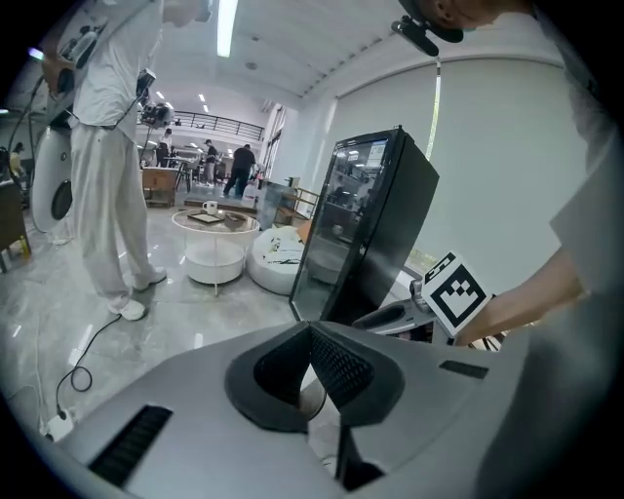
[INFO] the spot at pixel (284, 206) depth (from camera): 222.2 cm.
[INFO] range to the spot at pixel (298, 295): 88.8 cm.
[INFO] depth to the spot at pixel (309, 334): 9.7 cm.
[INFO] viewer distance to the spot at pixel (206, 177): 372.5 cm.
